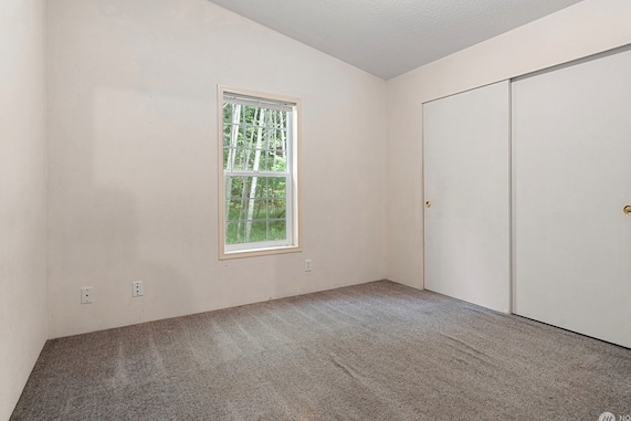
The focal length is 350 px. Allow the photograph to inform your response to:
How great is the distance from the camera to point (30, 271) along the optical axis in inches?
86.4

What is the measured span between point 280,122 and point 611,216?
9.76 ft

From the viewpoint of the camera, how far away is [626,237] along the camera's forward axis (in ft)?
7.54

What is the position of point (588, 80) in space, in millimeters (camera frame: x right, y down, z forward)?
(1997, -954, 2463)

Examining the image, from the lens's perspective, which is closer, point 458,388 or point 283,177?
point 458,388

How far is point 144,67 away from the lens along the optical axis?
297 centimetres

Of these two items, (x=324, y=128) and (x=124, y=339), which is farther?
(x=324, y=128)

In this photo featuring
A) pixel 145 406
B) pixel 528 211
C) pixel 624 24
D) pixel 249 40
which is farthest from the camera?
pixel 249 40

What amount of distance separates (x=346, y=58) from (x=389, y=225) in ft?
6.76

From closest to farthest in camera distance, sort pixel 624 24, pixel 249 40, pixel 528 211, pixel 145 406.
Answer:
pixel 145 406 < pixel 624 24 < pixel 528 211 < pixel 249 40

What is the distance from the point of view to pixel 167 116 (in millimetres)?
3066

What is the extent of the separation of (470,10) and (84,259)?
361 centimetres

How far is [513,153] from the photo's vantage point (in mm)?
2991

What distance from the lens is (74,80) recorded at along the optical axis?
2.72 meters

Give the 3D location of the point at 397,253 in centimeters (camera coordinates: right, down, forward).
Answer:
(101, 53, 426)

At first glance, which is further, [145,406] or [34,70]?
[34,70]

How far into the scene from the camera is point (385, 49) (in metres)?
3.53

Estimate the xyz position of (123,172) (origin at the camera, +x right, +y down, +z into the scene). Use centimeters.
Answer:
(-157, -31, 291)

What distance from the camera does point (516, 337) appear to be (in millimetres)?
2569

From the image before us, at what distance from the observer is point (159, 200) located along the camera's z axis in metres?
3.05

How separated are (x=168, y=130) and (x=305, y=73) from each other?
1.58 meters

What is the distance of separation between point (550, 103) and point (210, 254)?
10.4ft

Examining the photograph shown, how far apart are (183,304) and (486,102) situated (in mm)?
3311
